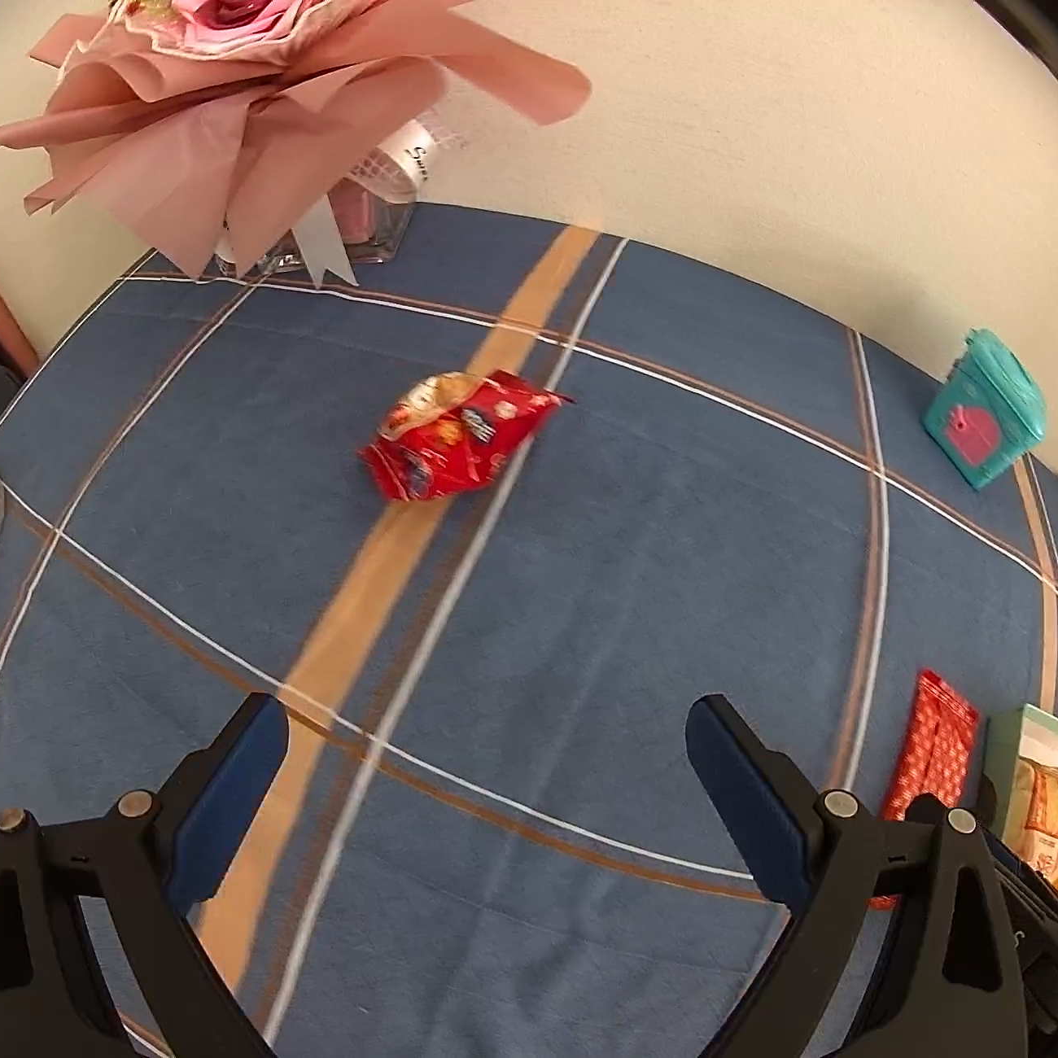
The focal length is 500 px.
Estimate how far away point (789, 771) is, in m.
0.07
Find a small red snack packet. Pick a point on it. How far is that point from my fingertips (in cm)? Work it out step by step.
Where the fingertips would meet: at (482, 689), depth ~ 13.1 cm
Small red snack packet: at (456, 427), depth ~ 19.0 cm
Forward = object depth - fingertip depth = 19.0 - 13.1 = 5.9 cm
Right of the fingertips ~ -1.0 cm
Down from the fingertips ~ -8.6 cm
Straight-line distance = sqrt(forward**2 + right**2 + down**2) = sqrt(5.9**2 + (-1.0)**2 + (-8.6)**2) = 10.5 cm
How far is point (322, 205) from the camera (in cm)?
22.1
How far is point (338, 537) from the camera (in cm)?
21.3
